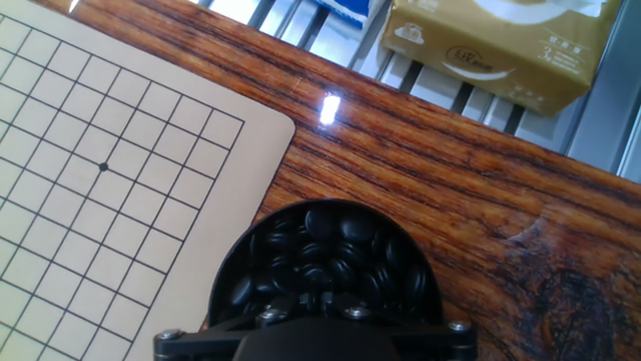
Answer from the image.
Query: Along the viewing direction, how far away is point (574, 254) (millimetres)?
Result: Roughly 306 mm.
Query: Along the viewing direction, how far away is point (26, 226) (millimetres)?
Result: Roughly 294 mm.
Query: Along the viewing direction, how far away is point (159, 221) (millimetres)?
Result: Roughly 299 mm.
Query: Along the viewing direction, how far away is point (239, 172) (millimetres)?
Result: Roughly 308 mm.
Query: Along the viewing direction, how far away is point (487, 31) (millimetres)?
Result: Roughly 277 mm.
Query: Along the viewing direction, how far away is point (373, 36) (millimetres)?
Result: Roughly 335 mm.
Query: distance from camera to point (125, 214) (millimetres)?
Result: Close to 299 mm.
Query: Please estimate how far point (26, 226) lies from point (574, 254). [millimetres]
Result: Best guess: 362 mm.
